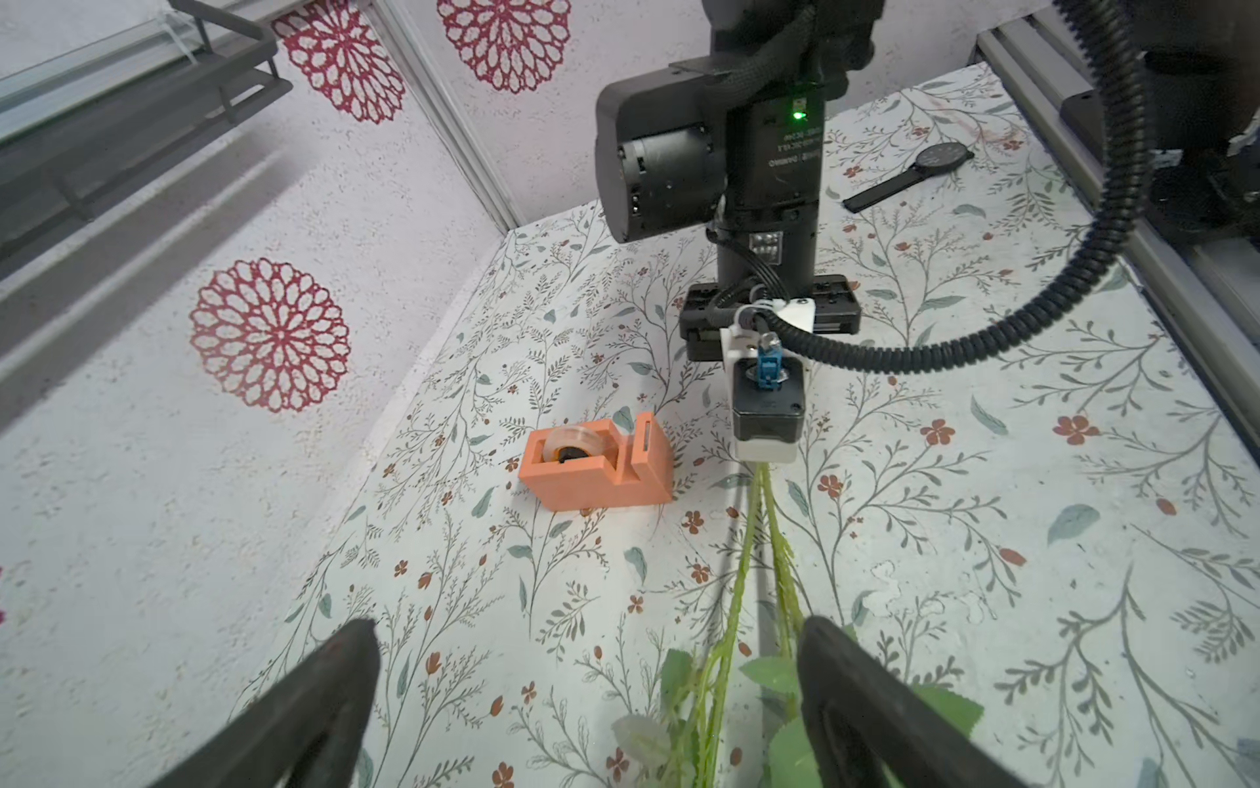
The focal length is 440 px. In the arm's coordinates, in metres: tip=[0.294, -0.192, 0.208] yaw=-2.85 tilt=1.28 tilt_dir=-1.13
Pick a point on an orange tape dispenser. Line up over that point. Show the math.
Orange tape dispenser: pixel (596, 463)
Going straight down, the gripper lands at: (775, 754)
Gap right in the picture ≈ -0.078 m
Gap up in the picture ≈ 0.162 m
Picture right, in the arm's axes = (cos(yaw), sin(yaw)) = (cos(-2.85), sin(-2.85)) = (-0.958, -0.287)
Picture up, in the arm's axes = (-sin(yaw), cos(yaw)) = (0.287, -0.958)
Move = gap right × picture right + gap up × picture up = -0.078 × (-0.958, -0.287) + 0.162 × (0.287, -0.958) = (0.121, -0.133) m
Target = tip + move = (0.294, -0.192) + (0.121, -0.133) = (0.415, -0.325) m
Distance to move = √(0.121² + (-0.133)²) = 0.180 m
Already lined up (within 0.02 m)? 0.180 ≥ 0.02, so no
